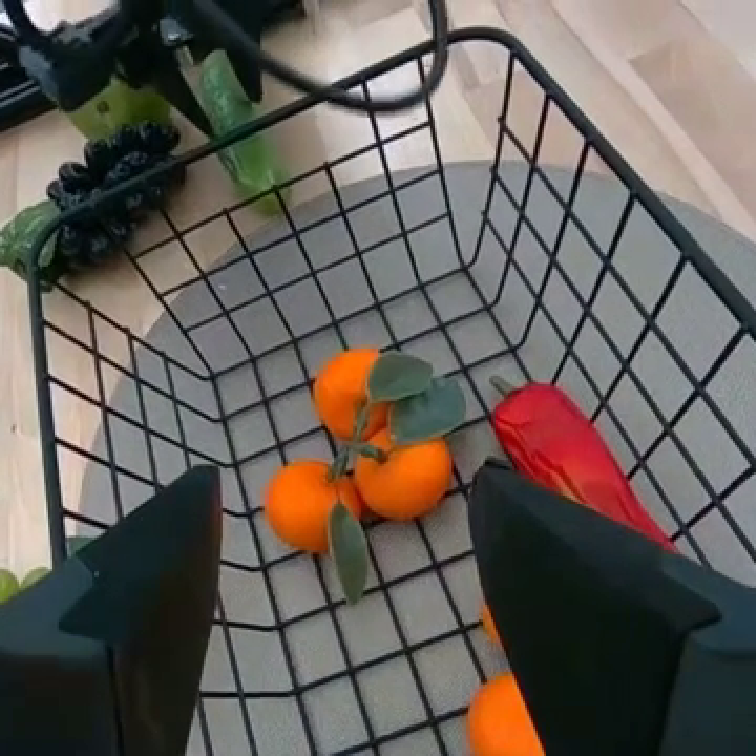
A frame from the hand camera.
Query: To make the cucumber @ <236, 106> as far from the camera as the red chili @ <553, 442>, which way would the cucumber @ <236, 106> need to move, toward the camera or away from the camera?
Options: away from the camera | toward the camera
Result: toward the camera
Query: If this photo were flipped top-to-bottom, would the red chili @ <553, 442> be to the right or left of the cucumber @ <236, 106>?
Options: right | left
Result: right
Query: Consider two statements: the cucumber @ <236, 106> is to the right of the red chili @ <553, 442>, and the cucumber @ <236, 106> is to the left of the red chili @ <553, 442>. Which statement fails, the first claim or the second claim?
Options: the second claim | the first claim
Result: the first claim
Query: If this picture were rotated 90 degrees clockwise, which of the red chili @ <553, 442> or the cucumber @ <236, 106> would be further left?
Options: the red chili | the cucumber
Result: the red chili
